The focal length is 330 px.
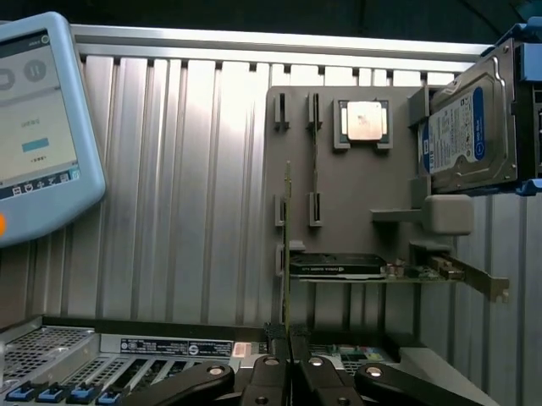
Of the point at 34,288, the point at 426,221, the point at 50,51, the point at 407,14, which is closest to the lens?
the point at 426,221

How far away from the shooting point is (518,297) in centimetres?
37.7

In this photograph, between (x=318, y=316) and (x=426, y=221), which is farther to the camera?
(x=318, y=316)

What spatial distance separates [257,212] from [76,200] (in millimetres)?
187

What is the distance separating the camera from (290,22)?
1.256m

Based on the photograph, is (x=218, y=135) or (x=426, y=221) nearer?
(x=426, y=221)

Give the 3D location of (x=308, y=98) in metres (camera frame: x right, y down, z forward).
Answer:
(0.041, -0.116, 0.357)

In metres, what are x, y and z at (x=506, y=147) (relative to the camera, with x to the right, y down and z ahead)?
(0.167, -0.042, 0.234)

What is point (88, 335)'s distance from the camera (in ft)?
1.133

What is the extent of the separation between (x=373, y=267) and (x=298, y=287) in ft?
0.347

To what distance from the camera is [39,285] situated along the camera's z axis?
0.371m

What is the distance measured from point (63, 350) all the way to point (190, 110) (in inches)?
10.85

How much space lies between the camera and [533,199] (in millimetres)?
382

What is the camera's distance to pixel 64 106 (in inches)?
13.46

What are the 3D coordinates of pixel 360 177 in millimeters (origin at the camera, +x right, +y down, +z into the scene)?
(100, -33, 371)

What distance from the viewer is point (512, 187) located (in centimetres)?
23.2

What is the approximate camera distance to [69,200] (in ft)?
1.099

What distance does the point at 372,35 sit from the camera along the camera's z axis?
1.262 metres

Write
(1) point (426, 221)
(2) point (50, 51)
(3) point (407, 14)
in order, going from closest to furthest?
1. (1) point (426, 221)
2. (2) point (50, 51)
3. (3) point (407, 14)

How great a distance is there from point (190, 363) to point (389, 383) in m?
0.292

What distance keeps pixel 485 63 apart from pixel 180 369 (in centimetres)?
37.8

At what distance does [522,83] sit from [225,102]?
27.6 centimetres
